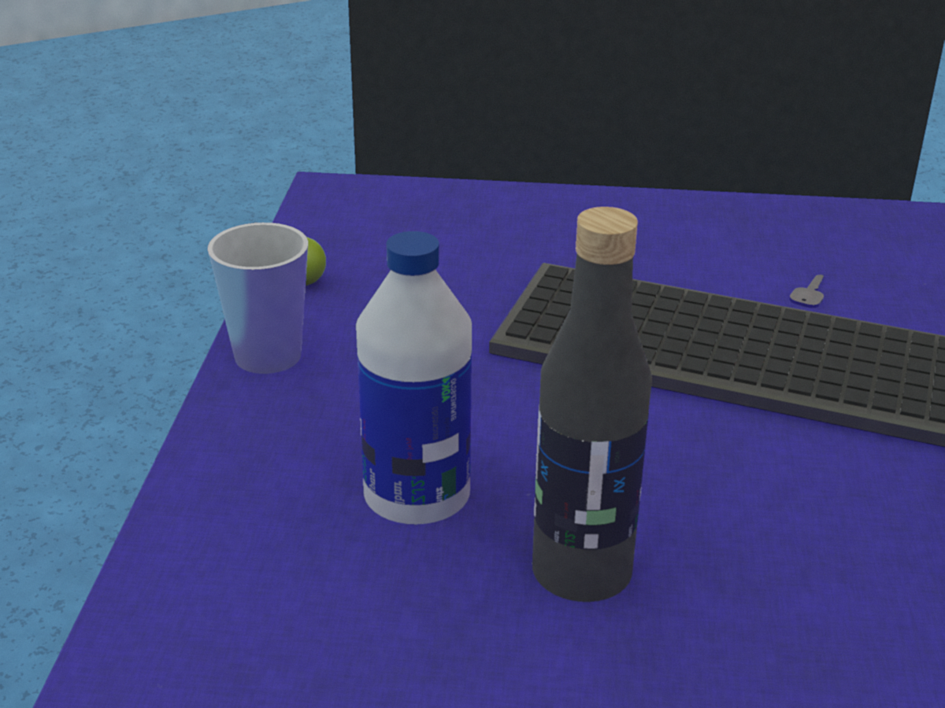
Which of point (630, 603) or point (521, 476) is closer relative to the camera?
point (630, 603)

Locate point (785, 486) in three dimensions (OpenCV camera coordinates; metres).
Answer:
(0.203, 0.086, 0.843)

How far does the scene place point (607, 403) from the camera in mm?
676

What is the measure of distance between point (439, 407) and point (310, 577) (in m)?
0.126

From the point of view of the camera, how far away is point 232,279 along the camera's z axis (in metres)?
0.899

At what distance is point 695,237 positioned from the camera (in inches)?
44.75

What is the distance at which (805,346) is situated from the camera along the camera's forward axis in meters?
0.955

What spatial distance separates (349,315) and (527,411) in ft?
0.612

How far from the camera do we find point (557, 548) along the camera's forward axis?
73.6 cm

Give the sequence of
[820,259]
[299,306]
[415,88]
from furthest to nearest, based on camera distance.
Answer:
[415,88]
[820,259]
[299,306]

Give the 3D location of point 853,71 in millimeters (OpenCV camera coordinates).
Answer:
(441, -328, 1504)

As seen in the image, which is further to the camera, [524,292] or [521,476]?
[524,292]

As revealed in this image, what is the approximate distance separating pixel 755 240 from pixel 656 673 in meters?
0.529

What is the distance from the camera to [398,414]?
2.507ft

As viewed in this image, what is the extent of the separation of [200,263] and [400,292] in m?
1.745

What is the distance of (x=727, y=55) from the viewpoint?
1.507 metres

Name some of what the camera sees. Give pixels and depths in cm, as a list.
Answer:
- cup (261,293): 90.3 cm
- key (808,294): 104.7 cm

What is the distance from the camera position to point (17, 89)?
3.144m
